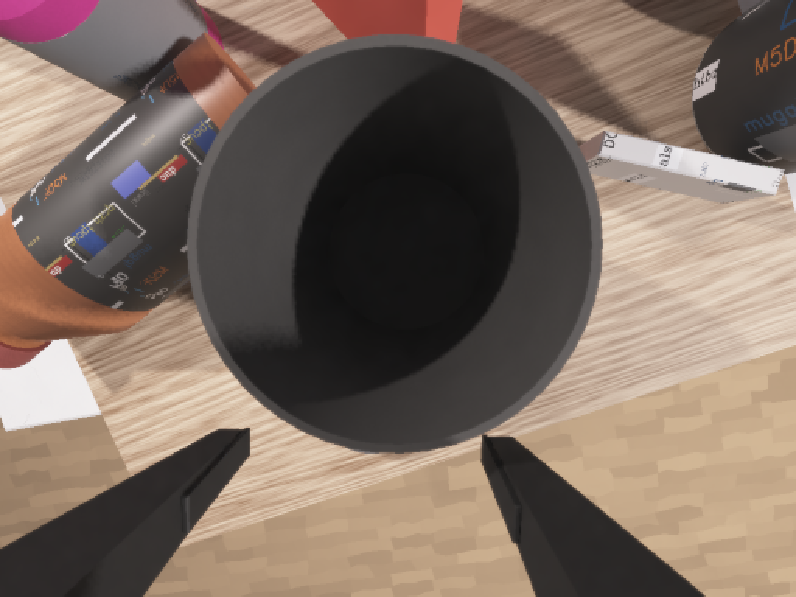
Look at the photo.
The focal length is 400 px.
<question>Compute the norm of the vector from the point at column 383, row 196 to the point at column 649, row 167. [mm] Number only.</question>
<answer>114</answer>
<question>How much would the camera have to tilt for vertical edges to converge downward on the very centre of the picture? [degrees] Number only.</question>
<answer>7</answer>
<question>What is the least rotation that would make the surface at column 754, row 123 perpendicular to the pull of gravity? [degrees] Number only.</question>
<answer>90</answer>
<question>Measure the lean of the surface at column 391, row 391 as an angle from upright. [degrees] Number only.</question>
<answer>1</answer>
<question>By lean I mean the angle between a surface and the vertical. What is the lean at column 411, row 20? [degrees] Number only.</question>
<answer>0</answer>
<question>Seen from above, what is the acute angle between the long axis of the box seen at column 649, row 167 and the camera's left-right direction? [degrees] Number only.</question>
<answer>13</answer>
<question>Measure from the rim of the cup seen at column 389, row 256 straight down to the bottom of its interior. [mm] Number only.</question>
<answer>116</answer>
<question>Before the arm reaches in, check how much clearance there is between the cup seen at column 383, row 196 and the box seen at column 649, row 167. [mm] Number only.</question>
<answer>46</answer>
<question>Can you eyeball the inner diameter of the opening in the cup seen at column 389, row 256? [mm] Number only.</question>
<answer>82</answer>
